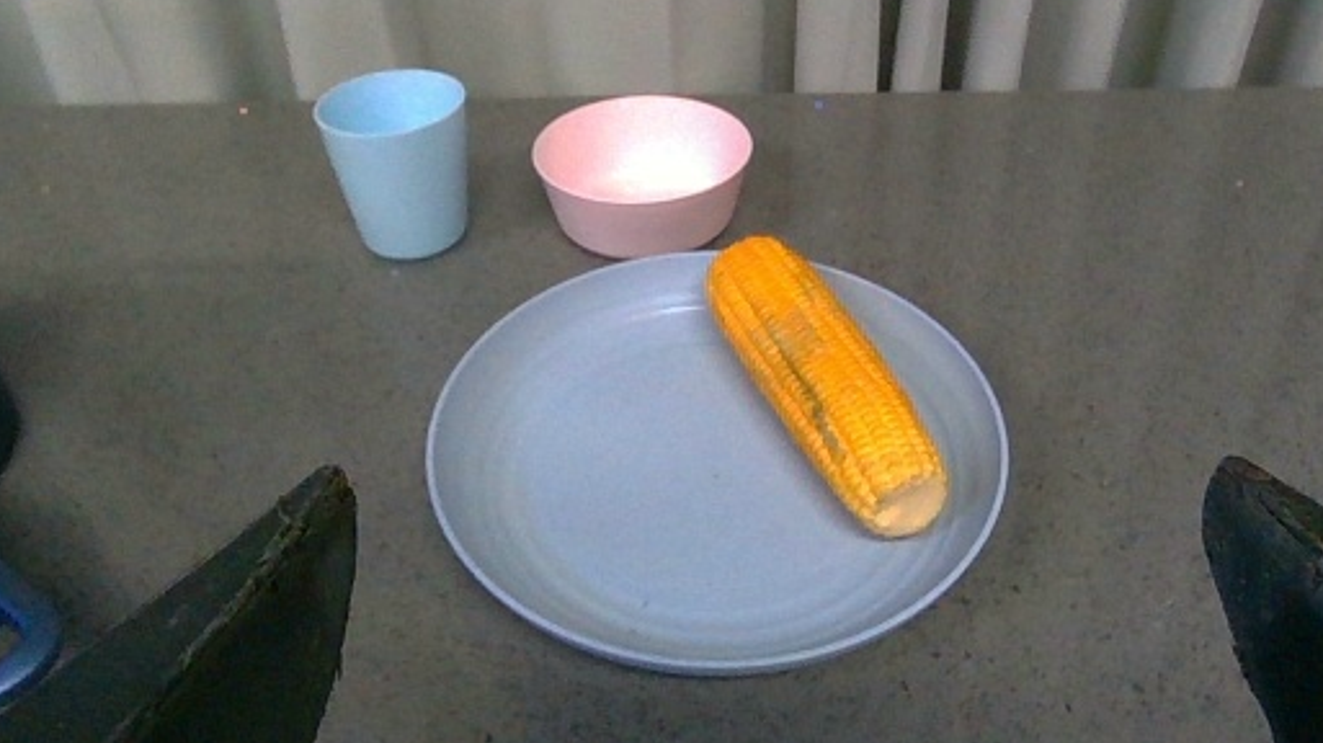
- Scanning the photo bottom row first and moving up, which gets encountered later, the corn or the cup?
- The cup
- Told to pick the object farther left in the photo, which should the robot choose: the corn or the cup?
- The cup
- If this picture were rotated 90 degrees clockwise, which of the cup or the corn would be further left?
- The corn
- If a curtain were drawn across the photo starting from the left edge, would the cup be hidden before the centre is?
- Yes
